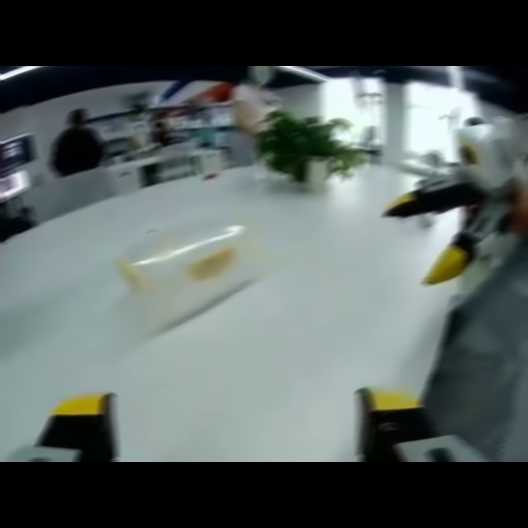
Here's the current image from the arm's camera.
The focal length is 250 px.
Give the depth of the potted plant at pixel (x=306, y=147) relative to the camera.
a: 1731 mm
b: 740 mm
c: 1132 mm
b: 740 mm
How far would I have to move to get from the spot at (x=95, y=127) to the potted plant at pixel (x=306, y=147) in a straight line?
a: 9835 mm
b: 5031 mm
b: 5031 mm
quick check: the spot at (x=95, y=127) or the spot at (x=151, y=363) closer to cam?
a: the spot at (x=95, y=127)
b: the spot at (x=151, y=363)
b: the spot at (x=151, y=363)
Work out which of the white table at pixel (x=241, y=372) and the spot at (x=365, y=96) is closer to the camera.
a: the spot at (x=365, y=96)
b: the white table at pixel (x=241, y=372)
b: the white table at pixel (x=241, y=372)
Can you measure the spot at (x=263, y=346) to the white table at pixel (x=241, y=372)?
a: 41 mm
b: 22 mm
a: 41 mm
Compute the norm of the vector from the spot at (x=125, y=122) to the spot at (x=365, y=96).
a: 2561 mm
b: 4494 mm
b: 4494 mm
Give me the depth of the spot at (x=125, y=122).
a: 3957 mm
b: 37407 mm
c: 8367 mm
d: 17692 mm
a: 3957 mm
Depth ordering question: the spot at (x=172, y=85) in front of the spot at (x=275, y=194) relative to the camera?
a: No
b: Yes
a: No
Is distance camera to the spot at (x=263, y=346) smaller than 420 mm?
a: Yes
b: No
a: Yes
